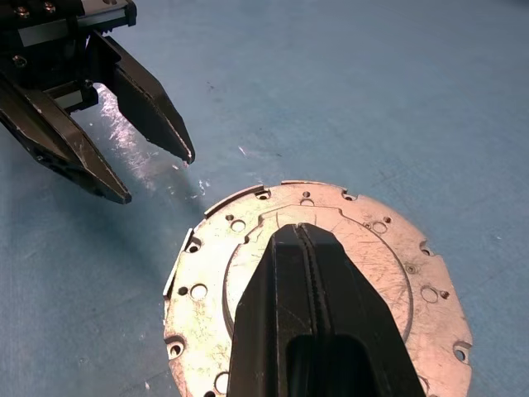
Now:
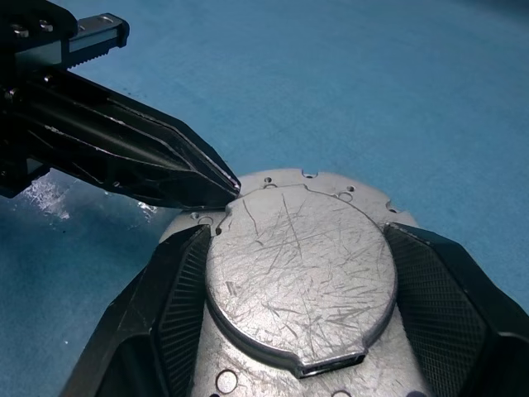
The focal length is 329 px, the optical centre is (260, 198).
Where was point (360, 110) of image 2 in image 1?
[417, 131]
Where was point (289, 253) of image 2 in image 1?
hidden
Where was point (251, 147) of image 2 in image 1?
[301, 151]
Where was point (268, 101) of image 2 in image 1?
[327, 112]
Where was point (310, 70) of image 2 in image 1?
[377, 88]
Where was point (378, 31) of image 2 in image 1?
[461, 54]
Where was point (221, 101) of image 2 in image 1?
[284, 107]
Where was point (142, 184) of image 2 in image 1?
moved
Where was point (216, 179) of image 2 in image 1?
moved
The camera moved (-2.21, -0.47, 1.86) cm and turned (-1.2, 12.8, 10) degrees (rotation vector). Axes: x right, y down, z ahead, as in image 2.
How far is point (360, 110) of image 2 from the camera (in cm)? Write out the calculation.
In image 1: (417, 131)
Lens distortion: small
Without the rotation = (417, 131) rotated by (1.2, -12.8, -10) degrees = (322, 110)
Parallax in x = 322 - 360 = -38 px
Pixels from centre = 322 - 260 = 62 px
Depth = (focal length × move right - pixels from centre × move ahead) / parallax = (329 × (-2.21) - 62 × 1.86) / (-38) = (-727.09 - 115.32) / (-38) = -842.41 / (-38) = 22.2 cm
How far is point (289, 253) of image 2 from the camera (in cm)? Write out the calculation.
In image 1: hidden, so can't triangulate
Estimated depth ≈ 9.6 cm
